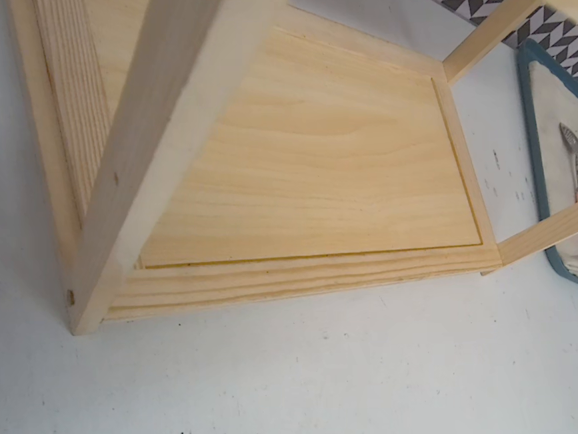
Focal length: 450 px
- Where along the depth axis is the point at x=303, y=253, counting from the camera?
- 26.5cm
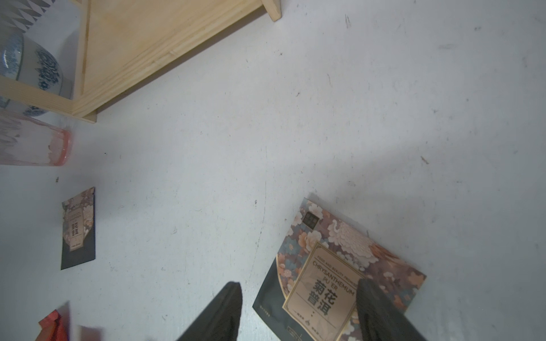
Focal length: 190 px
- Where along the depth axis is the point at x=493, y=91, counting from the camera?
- 10.6cm
